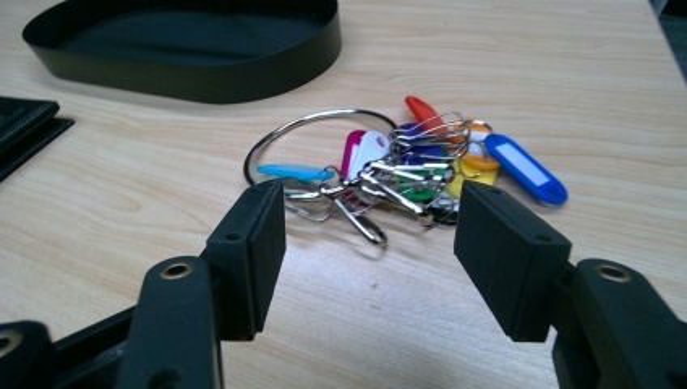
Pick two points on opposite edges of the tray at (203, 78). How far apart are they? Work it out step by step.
Actual span ≈ 24.6 cm
Edge pixels: (34, 51), (339, 51)
Apparent span = 339 - 34 = 305 px
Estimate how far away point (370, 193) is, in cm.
15.9
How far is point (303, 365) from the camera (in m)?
0.128
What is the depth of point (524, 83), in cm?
23.4
